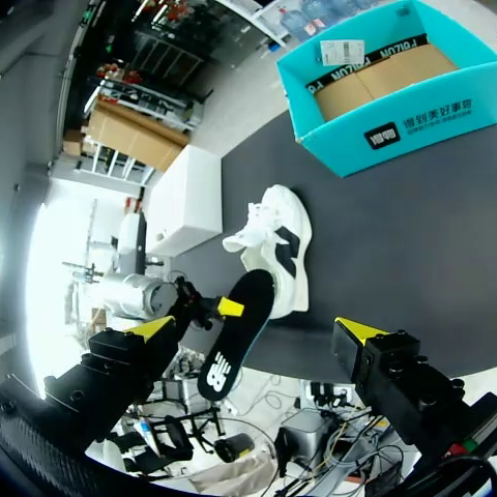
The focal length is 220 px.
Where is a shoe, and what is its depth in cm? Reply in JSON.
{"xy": [276, 235], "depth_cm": 42.2}
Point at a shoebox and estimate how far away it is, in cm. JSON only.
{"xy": [393, 82], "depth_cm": 31.7}
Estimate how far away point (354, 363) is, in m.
0.08
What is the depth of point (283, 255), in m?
0.41
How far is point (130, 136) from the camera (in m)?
2.82
